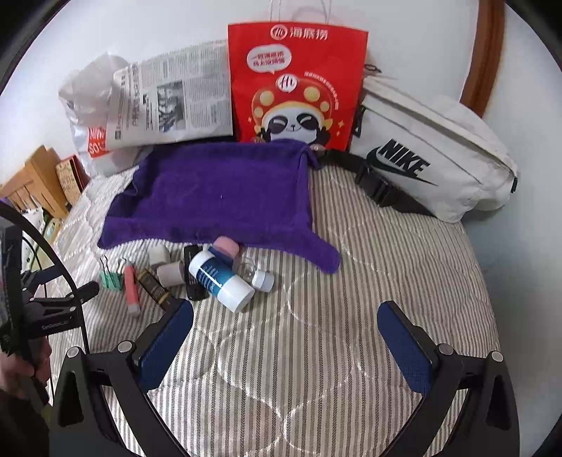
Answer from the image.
Give me the depth of the spot at (x=217, y=119). Use millimetres.

about 348 millimeters

the spot at (x=259, y=108) further than 700 millimeters from cam
(yes/no)

no

How far is the spot at (x=332, y=271) from me, looking through this camera in millimetres?

about 261 millimeters

